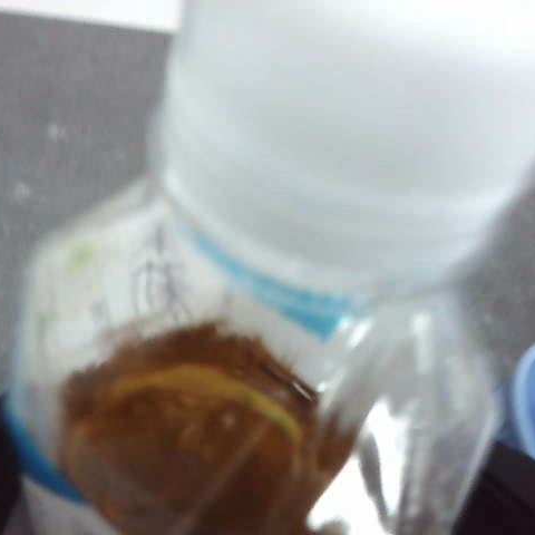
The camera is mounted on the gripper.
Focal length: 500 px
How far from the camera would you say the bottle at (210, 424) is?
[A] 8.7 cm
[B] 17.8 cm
[B]
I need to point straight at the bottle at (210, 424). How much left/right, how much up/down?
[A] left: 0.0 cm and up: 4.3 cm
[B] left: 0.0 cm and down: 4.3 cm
[B]
